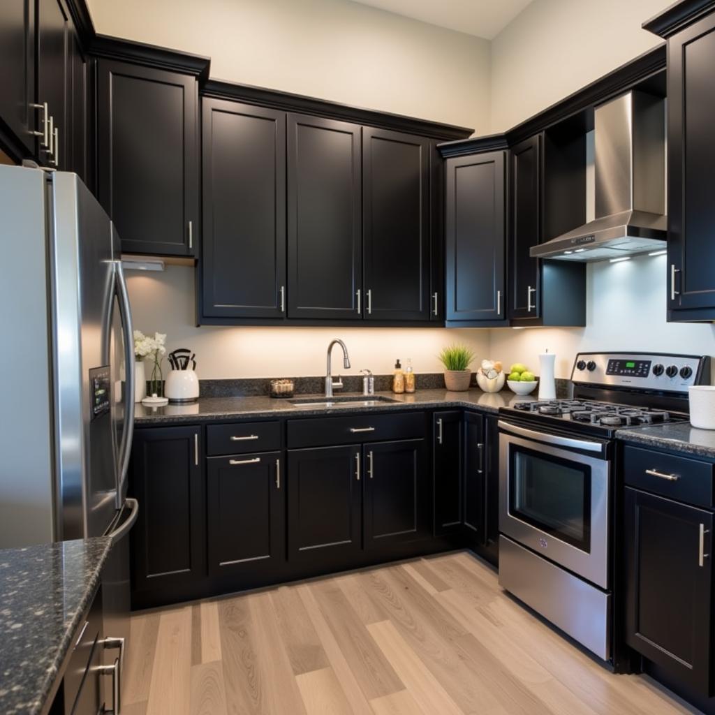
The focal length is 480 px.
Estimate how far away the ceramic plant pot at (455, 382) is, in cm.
342.2
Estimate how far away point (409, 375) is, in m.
3.357
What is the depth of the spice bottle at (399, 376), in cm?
335.0
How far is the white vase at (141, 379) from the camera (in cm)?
269.5
